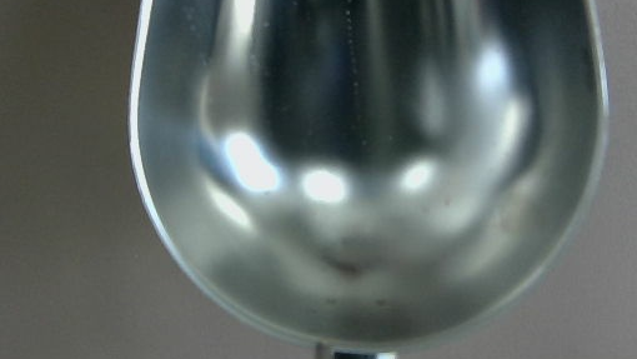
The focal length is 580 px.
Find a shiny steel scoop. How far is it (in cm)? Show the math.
Position in the image: (370, 105)
Opposite edges: (134, 78), (603, 78)
Size in the image = 603 - 134 = 469 px
True size ~ 12.2 cm
Distance from the camera = focal length * true size / size in the image = 580 * 12.2 / 469 = 15.1 cm
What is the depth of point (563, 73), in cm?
14.7
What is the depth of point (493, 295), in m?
0.135
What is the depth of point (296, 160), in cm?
14.2
